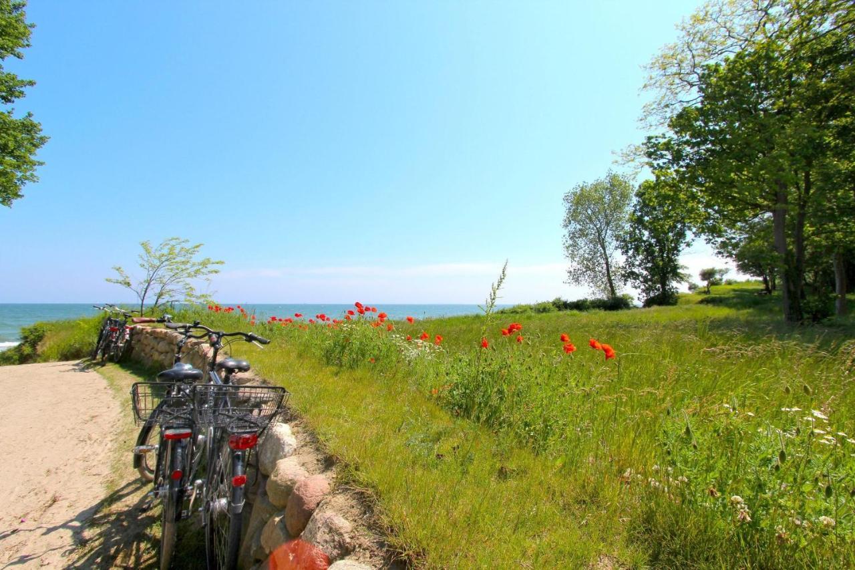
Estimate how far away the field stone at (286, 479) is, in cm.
252.1
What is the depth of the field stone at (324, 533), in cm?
193.6
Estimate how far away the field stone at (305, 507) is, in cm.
223.2
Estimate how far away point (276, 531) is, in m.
2.38
